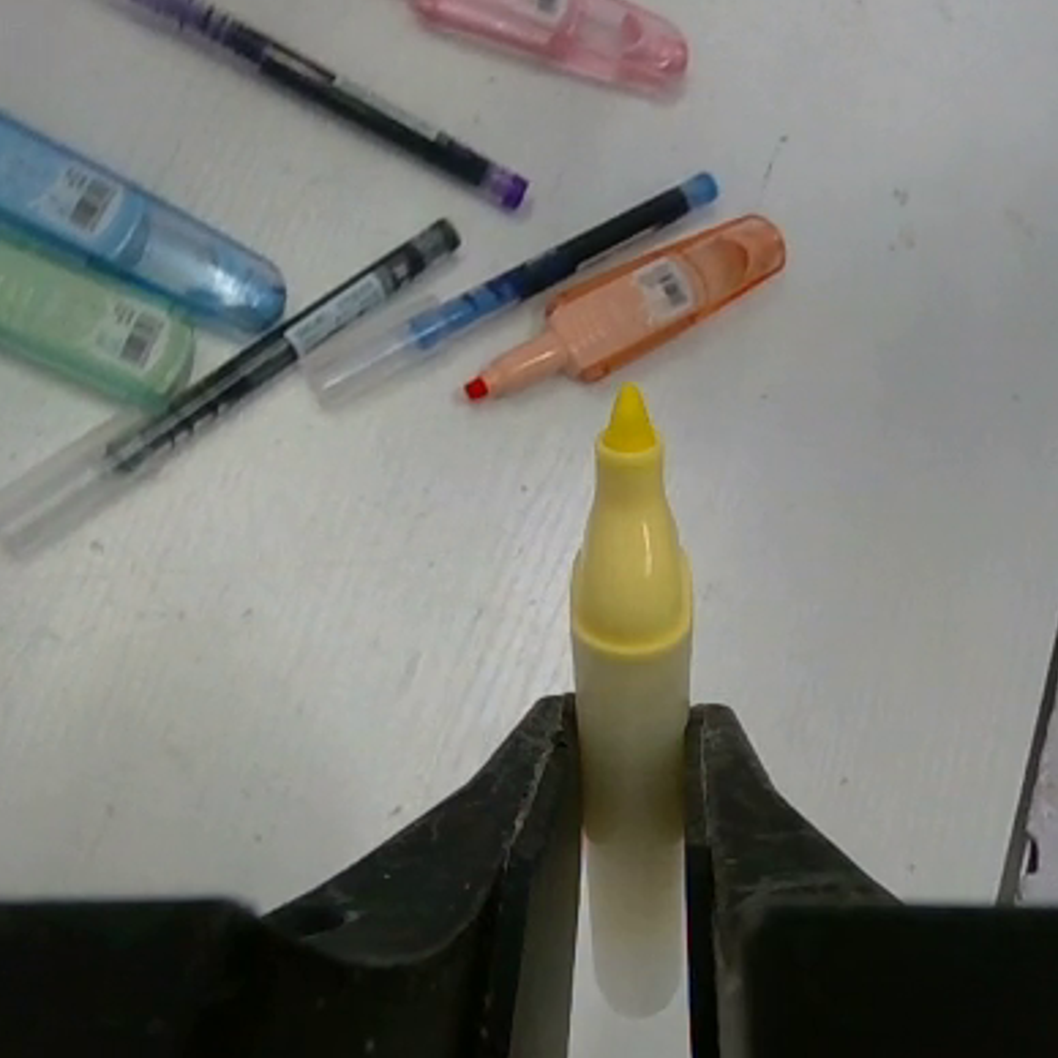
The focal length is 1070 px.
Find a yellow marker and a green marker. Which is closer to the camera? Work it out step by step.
Yellow marker: at (633, 573), depth ~ 12.0 cm
Green marker: at (72, 320), depth ~ 25.3 cm
Comparison: 12.0 < 25.3
Answer: yellow marker
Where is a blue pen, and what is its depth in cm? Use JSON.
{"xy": [344, 369], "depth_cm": 28.4}
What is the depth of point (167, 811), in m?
0.263
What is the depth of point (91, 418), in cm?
26.4
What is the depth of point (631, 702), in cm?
12.8
